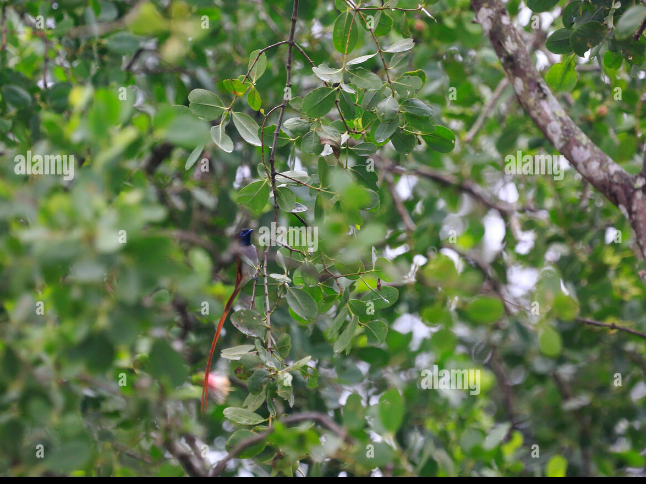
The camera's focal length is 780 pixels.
Along its longest axis, the green leaf at x=391, y=410 measures 0.06 metres.
The green leaf at x=391, y=410 has a width of 0.04 metres.
The nearer to the camera, of the green leaf at x=391, y=410 and the bird, is the green leaf.
The true length of the bird, not its pixel size, is 0.39 metres.
